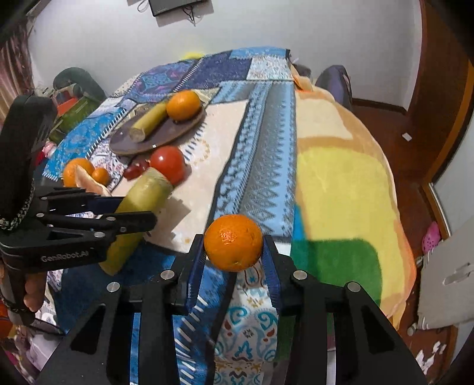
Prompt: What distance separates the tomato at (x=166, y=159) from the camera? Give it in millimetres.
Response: Approximately 204 mm

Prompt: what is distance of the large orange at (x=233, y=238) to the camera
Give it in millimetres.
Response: Approximately 105 mm

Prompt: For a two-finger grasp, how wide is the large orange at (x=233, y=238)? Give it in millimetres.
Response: Approximately 36 mm

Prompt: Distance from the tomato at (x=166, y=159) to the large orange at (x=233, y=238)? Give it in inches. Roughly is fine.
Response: Approximately 6 in

